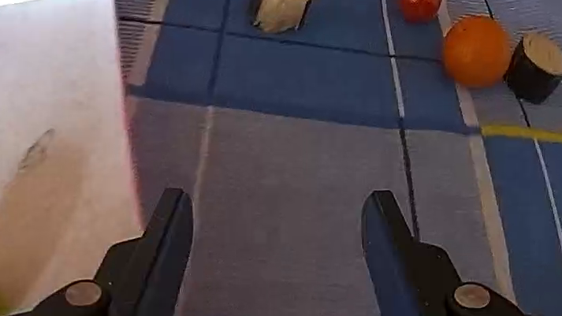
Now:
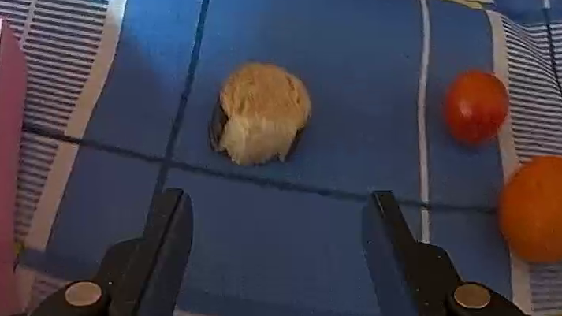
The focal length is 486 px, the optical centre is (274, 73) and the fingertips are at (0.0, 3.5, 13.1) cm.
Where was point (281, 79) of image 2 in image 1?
out of view
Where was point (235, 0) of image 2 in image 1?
out of view
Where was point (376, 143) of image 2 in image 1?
[356, 22]
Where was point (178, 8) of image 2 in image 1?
out of view
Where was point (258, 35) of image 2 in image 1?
out of view
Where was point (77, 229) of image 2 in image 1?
[164, 73]
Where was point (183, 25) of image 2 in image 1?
out of view
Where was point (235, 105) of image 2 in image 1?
out of view
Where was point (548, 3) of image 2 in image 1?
out of view
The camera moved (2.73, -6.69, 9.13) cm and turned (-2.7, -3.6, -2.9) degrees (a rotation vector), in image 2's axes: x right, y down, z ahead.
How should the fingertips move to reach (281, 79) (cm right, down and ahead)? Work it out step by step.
Same point in image 1: out of view, so can't triangulate
Estimated depth ≈ 16.8 cm
Right of the camera = (x - centre x) × depth / focal length = (281 - 274) × 16.8 / 486 = 0.2 cm
Down from the camera = (y - centre y) × depth / focal length = (79 - 73) × 16.8 / 486 = 0.2 cm
Offset = (right, down, depth) - fingertips = (0.2, 0.2, 16.8) - (0.0, 3.5, 13.1) = (0.2, -3.3, 3.7) cm
Between the fingers? no
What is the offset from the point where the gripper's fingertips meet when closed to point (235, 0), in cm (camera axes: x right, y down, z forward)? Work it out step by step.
Same point in image 1: out of view, so can't triangulate
Estimated depth ≈ 19.8 cm
Right of the camera = (x - centre x) × depth / focal length = (235 - 274) × 19.8 / 486 = -1.6 cm
Down from the camera = (y - centre y) × depth / focal length = (0 - 73) × 19.8 / 486 = -3.0 cm
Offset = (right, down, depth) - fingertips = (-1.6, -3.0, 19.8) - (0.0, 3.5, 13.1) = (-1.6, -6.5, 6.7) cm
Between the fingers? no
